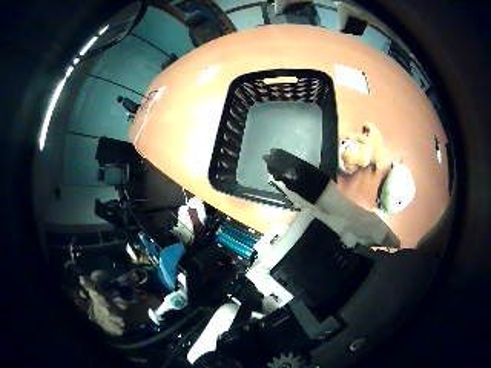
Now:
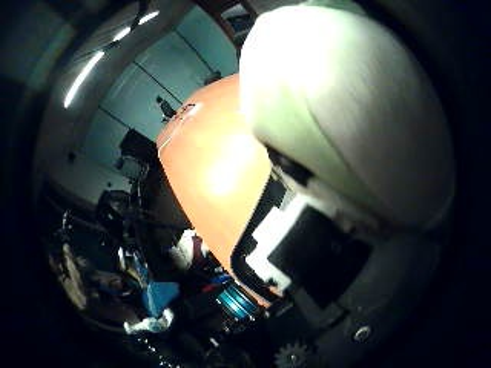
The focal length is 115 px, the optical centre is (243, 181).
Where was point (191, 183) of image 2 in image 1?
[171, 153]
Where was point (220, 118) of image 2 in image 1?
[183, 93]
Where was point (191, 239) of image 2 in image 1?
[187, 214]
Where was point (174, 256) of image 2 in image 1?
[177, 235]
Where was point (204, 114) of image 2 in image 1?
[169, 93]
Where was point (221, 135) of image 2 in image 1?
[188, 105]
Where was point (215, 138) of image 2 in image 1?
[183, 110]
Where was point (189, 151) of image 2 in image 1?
[163, 129]
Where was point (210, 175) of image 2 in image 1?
[186, 139]
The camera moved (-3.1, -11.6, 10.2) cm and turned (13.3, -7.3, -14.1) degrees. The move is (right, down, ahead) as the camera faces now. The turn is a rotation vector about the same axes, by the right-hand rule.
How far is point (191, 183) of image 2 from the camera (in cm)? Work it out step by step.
Match in image 1: (171, 153)
Lens distortion: too large to triangulate
Depth ≈ 58.6 cm
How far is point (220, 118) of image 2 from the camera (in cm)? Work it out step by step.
Match in image 1: (183, 93)
Lens distortion: too large to triangulate
Depth ≈ 71.5 cm
